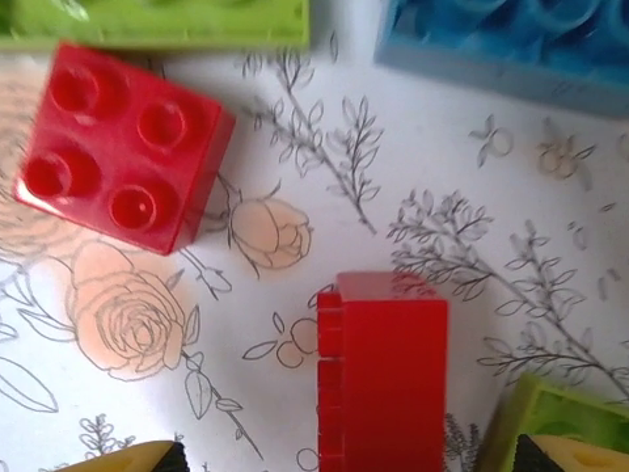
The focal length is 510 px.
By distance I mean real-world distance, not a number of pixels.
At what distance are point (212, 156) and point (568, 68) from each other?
7.4 centimetres

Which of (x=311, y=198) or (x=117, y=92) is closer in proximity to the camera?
(x=117, y=92)

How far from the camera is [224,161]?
0.119 meters

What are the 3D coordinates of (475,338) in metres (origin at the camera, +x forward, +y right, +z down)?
(0.122, 0.040, 0.025)

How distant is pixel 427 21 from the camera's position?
0.102 meters

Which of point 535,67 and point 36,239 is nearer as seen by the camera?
point 535,67

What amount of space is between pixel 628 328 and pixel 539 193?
0.042 metres

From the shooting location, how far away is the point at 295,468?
126 mm

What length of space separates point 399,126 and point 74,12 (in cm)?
7.1

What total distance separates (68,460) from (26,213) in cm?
6.1

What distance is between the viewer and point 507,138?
11.8cm

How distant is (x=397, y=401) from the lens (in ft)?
0.298

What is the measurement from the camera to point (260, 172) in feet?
0.389

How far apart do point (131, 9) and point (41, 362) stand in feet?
0.269

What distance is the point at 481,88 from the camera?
115 mm

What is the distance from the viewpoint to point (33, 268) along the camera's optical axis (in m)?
0.121

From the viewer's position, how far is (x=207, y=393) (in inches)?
4.87

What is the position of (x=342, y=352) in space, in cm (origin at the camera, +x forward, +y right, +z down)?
(9.3, 0.5, 2.1)

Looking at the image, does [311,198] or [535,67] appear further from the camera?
[311,198]

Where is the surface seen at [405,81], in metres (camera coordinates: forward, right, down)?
(0.116, 0.021, -0.035)
